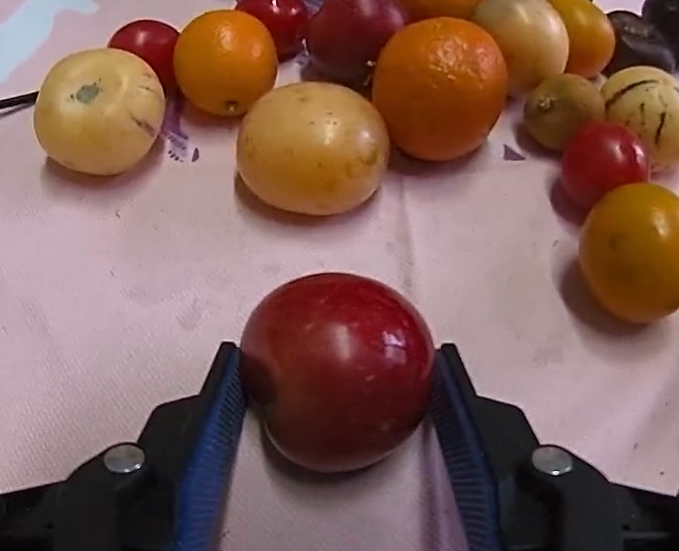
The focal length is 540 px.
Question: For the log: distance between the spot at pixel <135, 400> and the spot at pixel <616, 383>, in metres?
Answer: 0.124 m

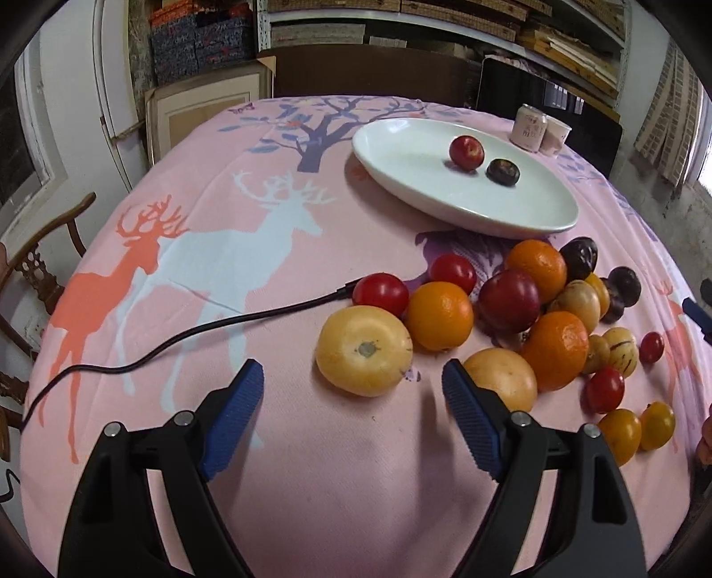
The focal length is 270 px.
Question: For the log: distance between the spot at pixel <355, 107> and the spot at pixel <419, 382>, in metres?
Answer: 0.502 m

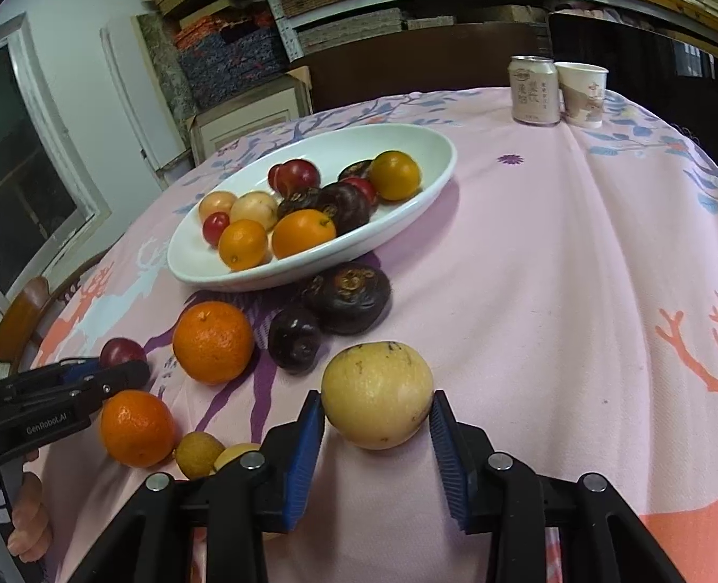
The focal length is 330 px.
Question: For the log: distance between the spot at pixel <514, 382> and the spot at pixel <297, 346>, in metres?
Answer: 0.102 m

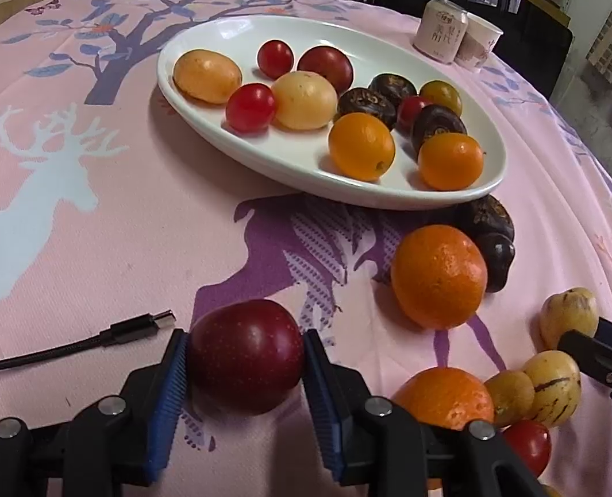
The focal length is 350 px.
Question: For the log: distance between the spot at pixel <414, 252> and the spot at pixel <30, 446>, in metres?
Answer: 0.145 m

